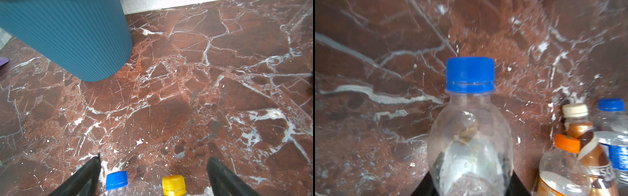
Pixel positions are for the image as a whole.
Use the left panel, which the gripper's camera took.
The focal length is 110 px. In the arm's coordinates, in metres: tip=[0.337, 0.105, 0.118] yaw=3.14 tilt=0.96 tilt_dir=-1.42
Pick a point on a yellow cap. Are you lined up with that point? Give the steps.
Yellow cap: at (174, 184)
Spot straight below the gripper: (164, 160)
Error right in the image ≈ 0.014 m
Error up in the image ≈ -0.025 m
Image right, in the arm's axes = (cos(yaw), sin(yaw)) = (cos(3.14), sin(3.14)) = (-1.000, 0.002)
Image up, in the arm's axes = (-sin(yaw), cos(yaw)) = (-0.002, -1.000)
Move = error right × image right + error up × image up = 0.014 × (-1.000, 0.002) + (-0.025) × (-0.002, -1.000) = (-0.014, 0.025) m
New position = tip + move = (0.337, 0.105) + (-0.014, 0.025) = (0.323, 0.130) m
Length of the move = √((-0.014)² + 0.025²) = 0.029 m
Lined up (within 0.02 m)? 0.029 ≥ 0.02, so no
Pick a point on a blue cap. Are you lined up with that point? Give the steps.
Blue cap: at (117, 182)
Spot straight below the gripper: (164, 160)
Error right in the image ≈ -0.064 m
Error up in the image ≈ -0.025 m
Image right, in the arm's axes = (cos(yaw), sin(yaw)) = (cos(3.14), sin(3.14)) = (-1.000, 0.002)
Image up, in the arm's axes = (-sin(yaw), cos(yaw)) = (-0.002, -1.000)
Move = error right × image right + error up × image up = -0.064 × (-1.000, 0.002) + (-0.025) × (-0.002, -1.000) = (0.064, 0.025) m
New position = tip + move = (0.337, 0.105) + (0.064, 0.025) = (0.401, 0.130) m
Length of the move = √(0.064² + 0.025²) = 0.069 m
Lined up (within 0.02 m)? 0.069 ≥ 0.02, so no
